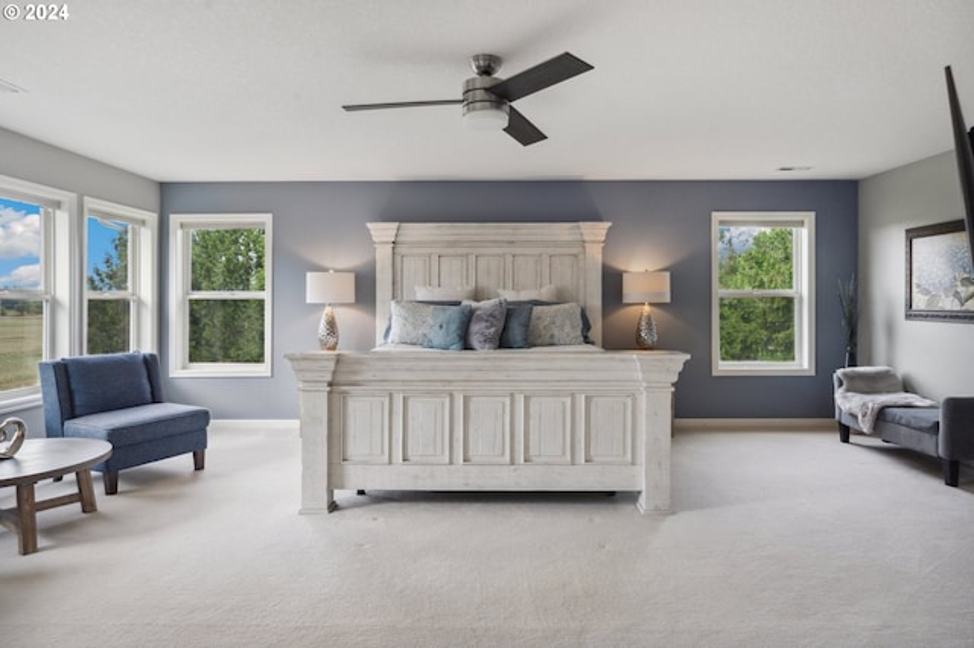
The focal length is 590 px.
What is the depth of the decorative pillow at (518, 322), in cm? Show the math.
Opposite edges: (518, 302), (514, 348)
Physical size ~ 39.3 cm
Apparent size = sqrt((518 - 514)**2 + (348 - 302)**2) = 46 px
Distance = focal length * physical size / apparent size = 590 * 39.3 / 46 = 504.1 cm
